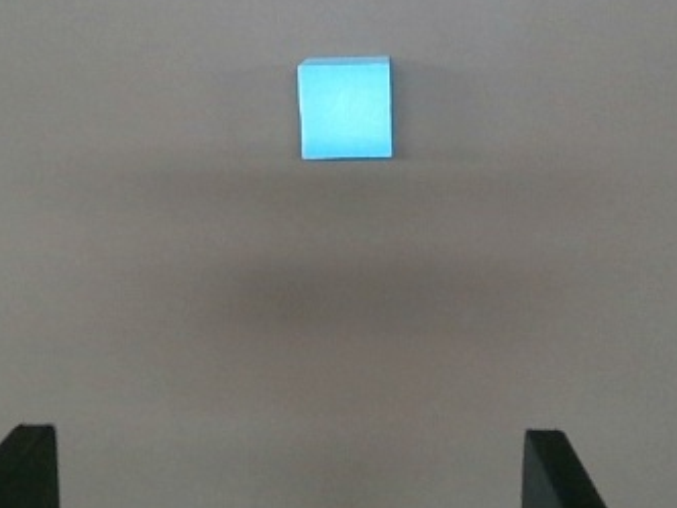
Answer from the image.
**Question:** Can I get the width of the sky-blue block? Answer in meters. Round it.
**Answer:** 0.06

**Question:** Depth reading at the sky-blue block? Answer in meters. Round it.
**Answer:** 0.54

